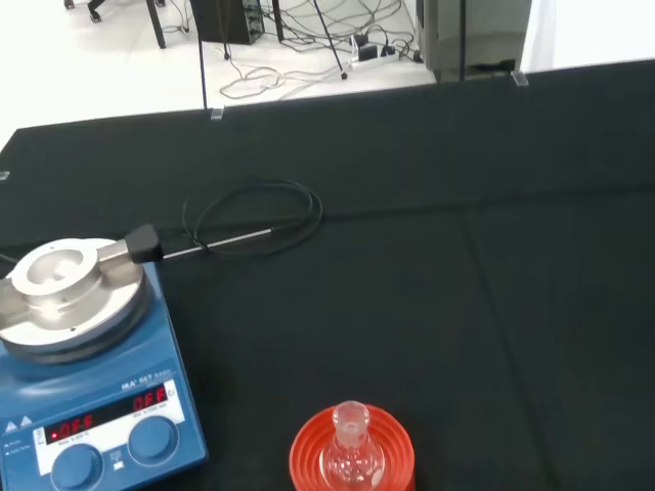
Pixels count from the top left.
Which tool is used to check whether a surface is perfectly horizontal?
A spirit level
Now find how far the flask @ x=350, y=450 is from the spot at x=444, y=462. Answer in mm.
Approximately 102 mm
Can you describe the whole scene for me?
A black-covered table holds a blue lab device with two knobs and a metal fitting on top, and a clear glass vessel sits in a round red holder. A thin metal probe with a black cable extends from the device across the cloth. Behind the table, loose cables lie on a pale floor.
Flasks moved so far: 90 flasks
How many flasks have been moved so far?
So far, 90 flasks have been moved.
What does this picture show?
It shows a blue hotplate stirrer and a small glass flask in a red holder on a table covered with black cloth.
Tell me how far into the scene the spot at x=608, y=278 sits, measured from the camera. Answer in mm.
Approximately 660 mm
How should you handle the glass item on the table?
Grip it gently and keep it upright, because glass can break easily.
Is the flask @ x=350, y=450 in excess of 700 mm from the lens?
No
